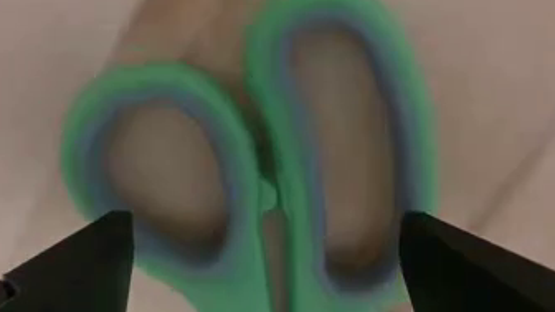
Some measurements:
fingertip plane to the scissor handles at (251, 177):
1.0 centimetres.
